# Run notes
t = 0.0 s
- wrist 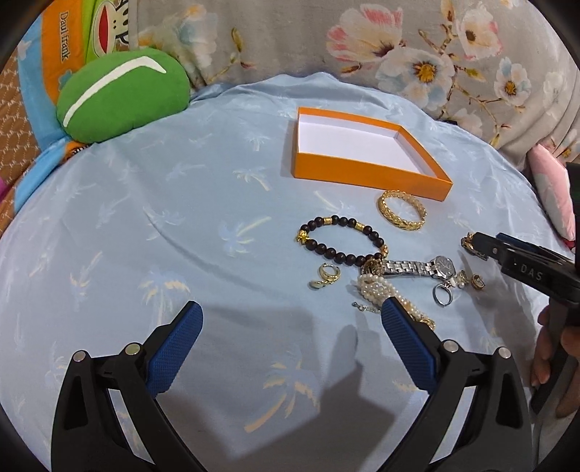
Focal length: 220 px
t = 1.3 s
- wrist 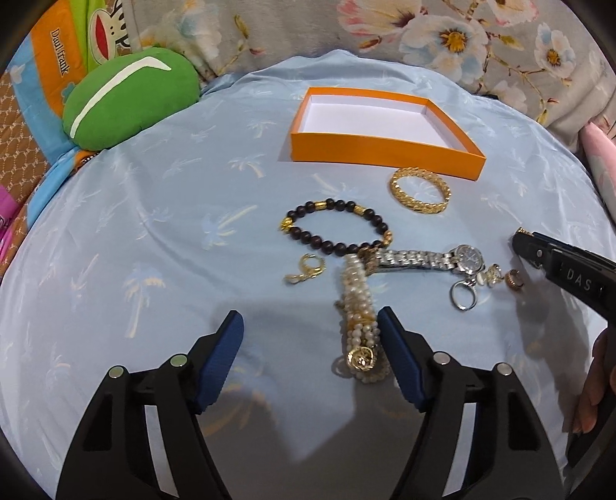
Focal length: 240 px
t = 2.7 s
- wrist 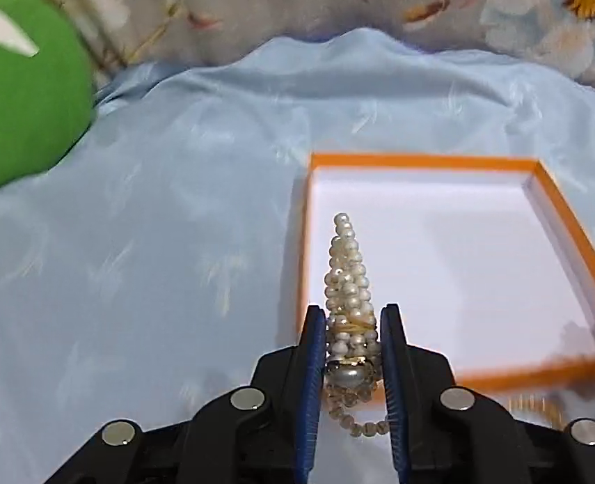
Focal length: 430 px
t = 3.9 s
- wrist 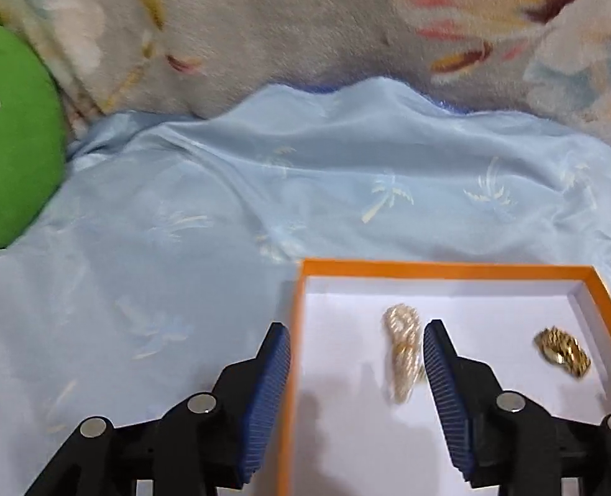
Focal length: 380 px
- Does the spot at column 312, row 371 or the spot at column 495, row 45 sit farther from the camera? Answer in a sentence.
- Between the spot at column 312, row 371 and the spot at column 495, row 45, the greater distance from the camera belongs to the spot at column 495, row 45.
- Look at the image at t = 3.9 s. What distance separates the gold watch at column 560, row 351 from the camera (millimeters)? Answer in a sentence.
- Measured from the camera, the gold watch at column 560, row 351 is 194 millimetres away.
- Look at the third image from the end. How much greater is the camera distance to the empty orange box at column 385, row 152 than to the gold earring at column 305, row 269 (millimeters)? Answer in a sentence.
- The difference in camera distance, the empty orange box at column 385, row 152 minus the gold earring at column 305, row 269, is 66 millimetres.
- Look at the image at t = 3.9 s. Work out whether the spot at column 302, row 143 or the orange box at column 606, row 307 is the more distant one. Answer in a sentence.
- Looking at the spot at column 302, row 143 and the orange box at column 606, row 307, the one further back is the spot at column 302, row 143.
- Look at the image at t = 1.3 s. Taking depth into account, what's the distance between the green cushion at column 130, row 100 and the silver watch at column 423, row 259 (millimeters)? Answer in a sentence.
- The real-world distance between the green cushion at column 130, row 100 and the silver watch at column 423, row 259 is approximately 576 millimetres.
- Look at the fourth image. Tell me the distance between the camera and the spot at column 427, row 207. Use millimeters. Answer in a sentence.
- The distance between the lens and the spot at column 427, row 207 is 282 millimetres.
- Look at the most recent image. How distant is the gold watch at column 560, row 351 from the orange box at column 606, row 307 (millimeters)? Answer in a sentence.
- From the orange box at column 606, row 307 to the gold watch at column 560, row 351 it is 49 millimetres.
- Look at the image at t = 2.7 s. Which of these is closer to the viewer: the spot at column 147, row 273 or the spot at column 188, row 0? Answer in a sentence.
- Checking the spot at column 147, row 273 against the spot at column 188, row 0, the one with less depth is the spot at column 147, row 273.
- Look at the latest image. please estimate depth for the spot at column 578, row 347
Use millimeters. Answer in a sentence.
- The distance from the camera to the spot at column 578, row 347 is 191 millimetres.
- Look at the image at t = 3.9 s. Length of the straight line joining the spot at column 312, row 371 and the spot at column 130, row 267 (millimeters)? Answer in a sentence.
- The 3D distance between the spot at column 312, row 371 and the spot at column 130, row 267 comes to 145 millimetres.
